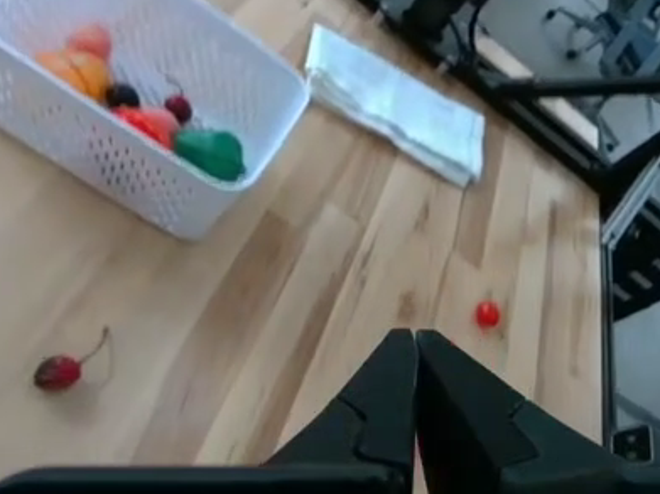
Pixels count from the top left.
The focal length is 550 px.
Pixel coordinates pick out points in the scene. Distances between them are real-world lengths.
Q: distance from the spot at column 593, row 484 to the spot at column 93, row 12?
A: 49.4 cm
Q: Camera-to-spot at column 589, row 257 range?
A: 68.6 cm
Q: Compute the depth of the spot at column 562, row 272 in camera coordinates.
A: 63.8 cm
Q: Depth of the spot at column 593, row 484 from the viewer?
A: 3.9 cm
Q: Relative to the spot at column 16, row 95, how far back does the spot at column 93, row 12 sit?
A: 9.5 cm
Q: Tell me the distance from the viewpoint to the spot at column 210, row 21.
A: 43.0 cm
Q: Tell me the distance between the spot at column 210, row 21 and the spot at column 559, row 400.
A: 46.5 cm
